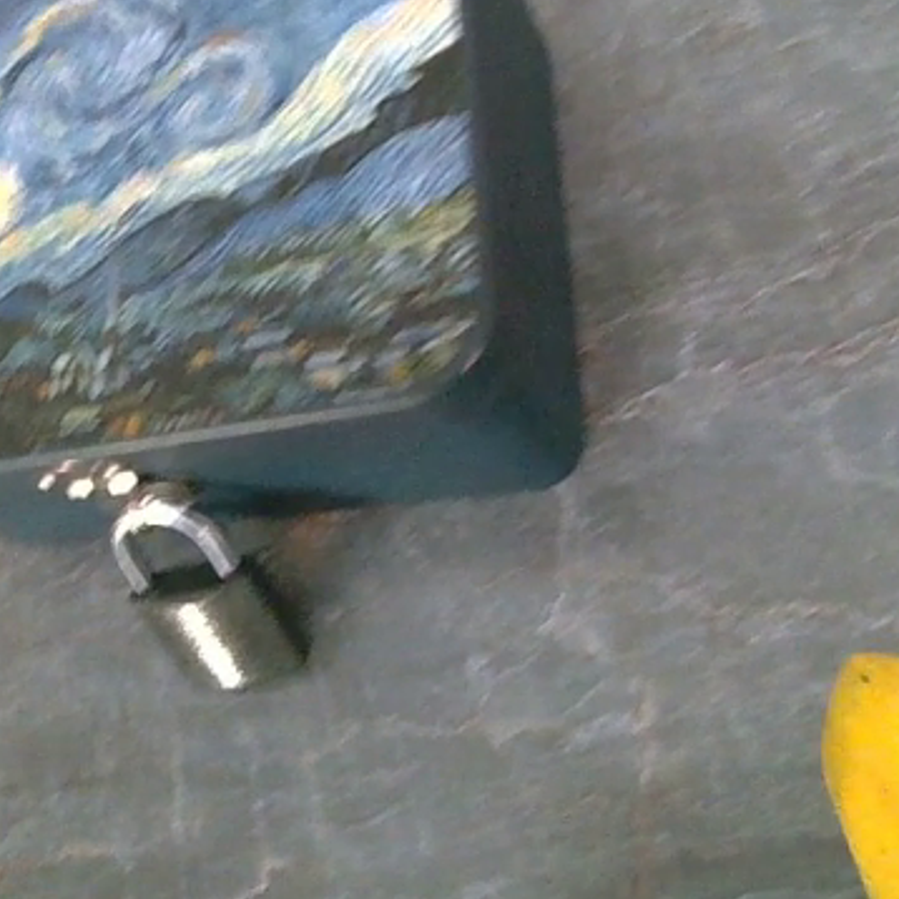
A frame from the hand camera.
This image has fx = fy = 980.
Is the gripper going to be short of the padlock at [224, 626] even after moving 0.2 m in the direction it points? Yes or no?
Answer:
no
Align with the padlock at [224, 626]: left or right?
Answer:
Left, judging by the image.
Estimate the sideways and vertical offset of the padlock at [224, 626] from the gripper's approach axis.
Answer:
It's 0.023 m left and 0.077 m down in the gripper's frame.
